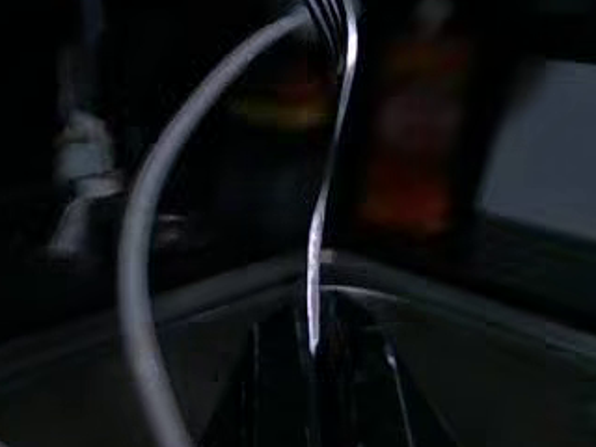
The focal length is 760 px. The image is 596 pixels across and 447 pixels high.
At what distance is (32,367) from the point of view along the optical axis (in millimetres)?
478

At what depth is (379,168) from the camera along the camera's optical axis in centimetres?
73.6

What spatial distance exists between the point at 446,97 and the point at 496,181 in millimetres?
175

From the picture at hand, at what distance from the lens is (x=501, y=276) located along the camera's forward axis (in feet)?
2.244

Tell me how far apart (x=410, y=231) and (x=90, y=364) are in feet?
1.192

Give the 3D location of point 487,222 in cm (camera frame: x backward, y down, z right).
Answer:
(-84.0, -0.2, 20.6)

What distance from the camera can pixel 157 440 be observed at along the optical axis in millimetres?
373

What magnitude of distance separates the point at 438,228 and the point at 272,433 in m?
0.690

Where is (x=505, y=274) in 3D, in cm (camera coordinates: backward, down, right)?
(-68.6, 4.4, 18.4)

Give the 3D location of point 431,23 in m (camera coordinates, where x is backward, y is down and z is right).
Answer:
(-0.714, -0.191, 0.127)

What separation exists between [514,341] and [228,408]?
0.579 m

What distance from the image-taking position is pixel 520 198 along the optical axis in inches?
33.30

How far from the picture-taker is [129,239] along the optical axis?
1.349ft

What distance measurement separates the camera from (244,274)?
0.627 metres

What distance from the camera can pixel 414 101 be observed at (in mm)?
719

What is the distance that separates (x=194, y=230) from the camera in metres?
0.637

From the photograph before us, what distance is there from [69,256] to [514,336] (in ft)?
1.181

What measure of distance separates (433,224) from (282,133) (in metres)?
0.185
